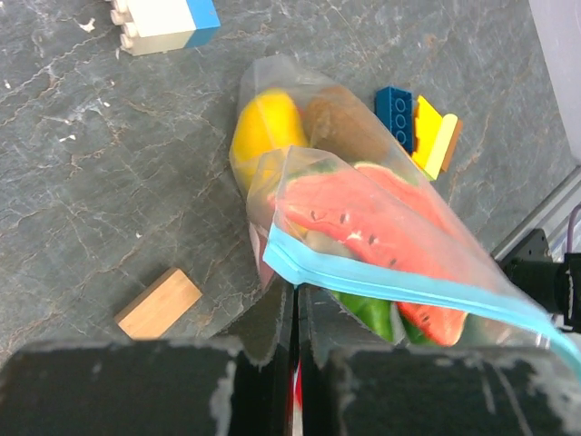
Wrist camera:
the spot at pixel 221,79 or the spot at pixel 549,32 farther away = The spot at pixel 549,32
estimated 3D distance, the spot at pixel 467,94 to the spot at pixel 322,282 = 44.8 cm
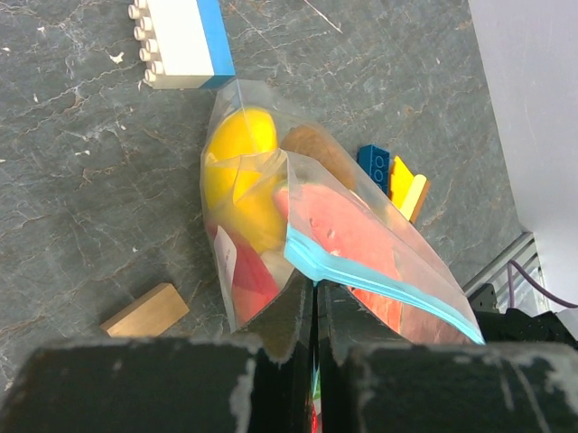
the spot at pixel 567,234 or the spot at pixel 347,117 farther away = The spot at pixel 567,234
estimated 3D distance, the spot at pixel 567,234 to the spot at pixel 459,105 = 32.1 cm
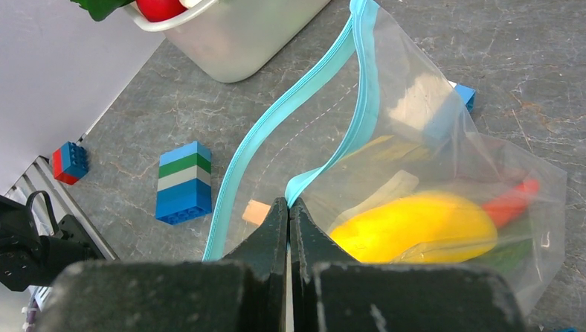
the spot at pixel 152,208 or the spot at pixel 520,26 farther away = The spot at pixel 152,208
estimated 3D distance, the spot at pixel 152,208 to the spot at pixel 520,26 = 51.7 cm
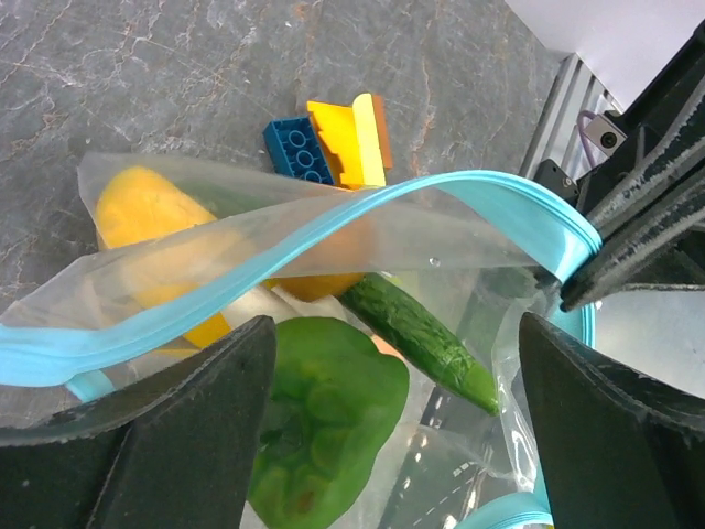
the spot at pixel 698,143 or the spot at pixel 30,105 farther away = The spot at pixel 30,105
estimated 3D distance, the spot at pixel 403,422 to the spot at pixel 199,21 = 33.9 cm
